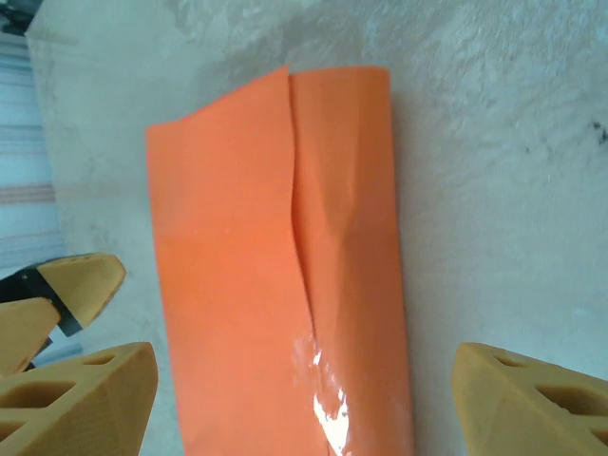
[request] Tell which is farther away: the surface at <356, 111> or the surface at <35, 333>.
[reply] the surface at <35, 333>
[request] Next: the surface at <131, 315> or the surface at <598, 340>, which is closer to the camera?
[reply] the surface at <598, 340>
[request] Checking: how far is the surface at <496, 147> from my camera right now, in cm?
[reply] approx. 16.7 centimeters
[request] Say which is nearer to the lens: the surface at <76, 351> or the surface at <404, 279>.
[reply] the surface at <404, 279>
